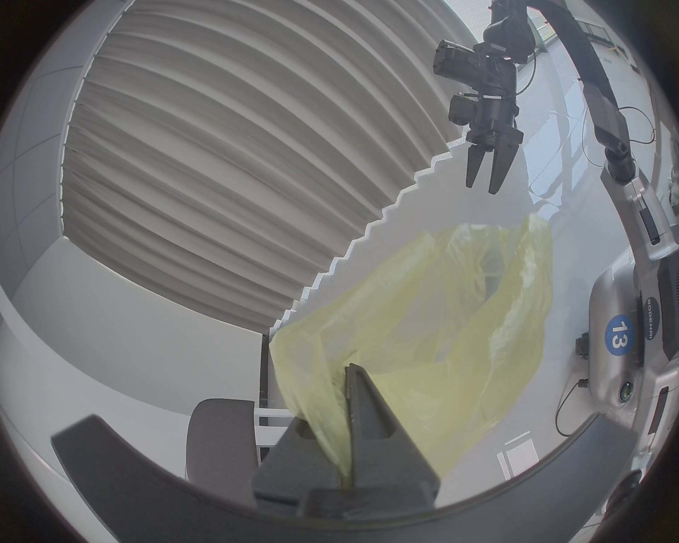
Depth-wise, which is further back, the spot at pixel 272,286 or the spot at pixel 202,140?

spot at pixel 272,286

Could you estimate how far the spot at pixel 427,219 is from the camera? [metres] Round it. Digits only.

1.1

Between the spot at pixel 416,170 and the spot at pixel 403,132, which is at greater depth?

spot at pixel 416,170

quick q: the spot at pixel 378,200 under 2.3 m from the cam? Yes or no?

Yes.

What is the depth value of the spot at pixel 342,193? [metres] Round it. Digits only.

1.2

